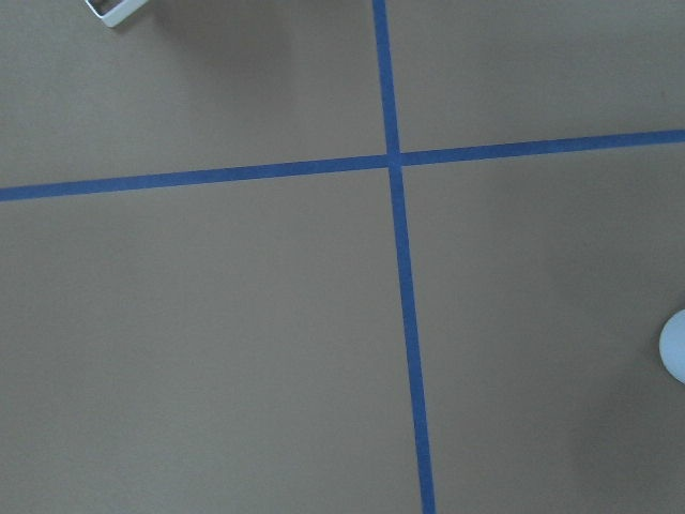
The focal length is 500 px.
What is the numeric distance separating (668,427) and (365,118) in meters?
0.320

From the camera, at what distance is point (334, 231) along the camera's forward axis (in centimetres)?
37.7

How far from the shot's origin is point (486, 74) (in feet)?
1.228

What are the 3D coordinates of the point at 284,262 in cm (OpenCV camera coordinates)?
(-4.5, 0.2, 37.8)

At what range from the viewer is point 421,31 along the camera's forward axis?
0.377 m

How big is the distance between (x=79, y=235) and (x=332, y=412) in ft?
0.779

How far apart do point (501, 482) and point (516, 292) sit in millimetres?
141

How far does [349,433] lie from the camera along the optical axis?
14.71 inches

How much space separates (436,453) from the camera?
37.1cm

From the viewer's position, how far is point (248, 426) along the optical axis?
377mm

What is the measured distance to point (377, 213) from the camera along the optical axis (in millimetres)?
375

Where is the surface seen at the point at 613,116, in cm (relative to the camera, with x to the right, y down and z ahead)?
(20.1, -10.7, 37.0)

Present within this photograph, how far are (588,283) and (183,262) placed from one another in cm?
30.4

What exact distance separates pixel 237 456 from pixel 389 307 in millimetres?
161

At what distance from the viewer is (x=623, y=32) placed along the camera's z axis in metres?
0.371

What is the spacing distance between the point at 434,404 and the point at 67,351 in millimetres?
283

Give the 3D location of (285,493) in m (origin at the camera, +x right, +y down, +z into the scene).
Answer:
(-0.044, 0.175, 0.374)

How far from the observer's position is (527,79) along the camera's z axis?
37.3cm
